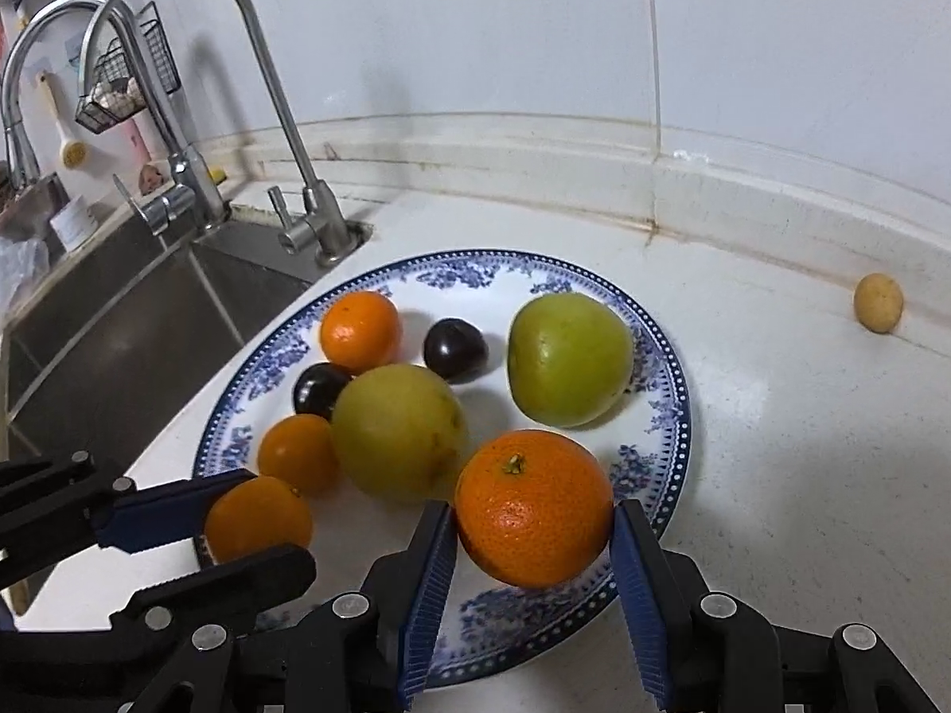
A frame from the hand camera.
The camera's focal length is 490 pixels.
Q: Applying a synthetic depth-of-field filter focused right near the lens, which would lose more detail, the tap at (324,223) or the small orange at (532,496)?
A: The tap
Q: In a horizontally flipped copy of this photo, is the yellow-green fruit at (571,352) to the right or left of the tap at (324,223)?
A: Left
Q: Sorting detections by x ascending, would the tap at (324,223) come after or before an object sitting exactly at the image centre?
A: Before
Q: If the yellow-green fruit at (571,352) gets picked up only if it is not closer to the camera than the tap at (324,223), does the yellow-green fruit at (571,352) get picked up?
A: No
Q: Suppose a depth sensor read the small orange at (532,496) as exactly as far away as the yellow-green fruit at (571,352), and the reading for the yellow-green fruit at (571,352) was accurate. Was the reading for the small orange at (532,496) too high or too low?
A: Too high
